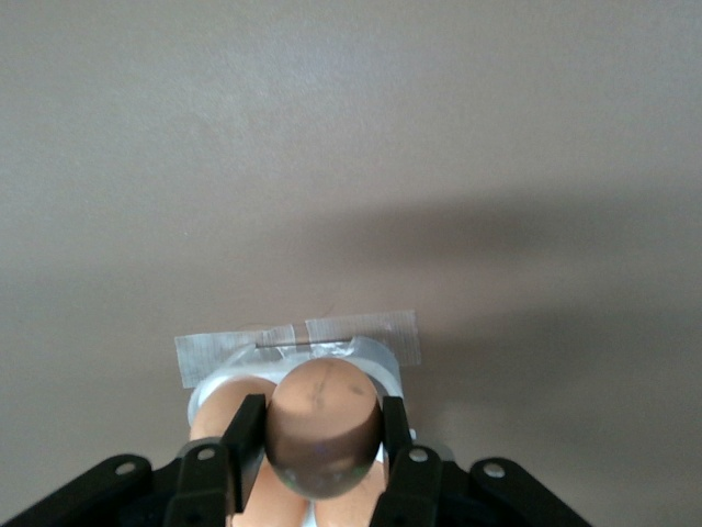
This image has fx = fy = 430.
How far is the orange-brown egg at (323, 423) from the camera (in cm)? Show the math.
Real size ≈ 4.7 cm
Opposite edges: (323, 358), (323, 497)
Size in pixels = 497 − 358 = 139 px
Distance from the camera = focal length × real size / size in pixels = 430 × 4.7 / 139 = 14.5 cm
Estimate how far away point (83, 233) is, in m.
0.220
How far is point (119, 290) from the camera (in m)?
0.225
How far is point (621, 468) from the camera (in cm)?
22.4
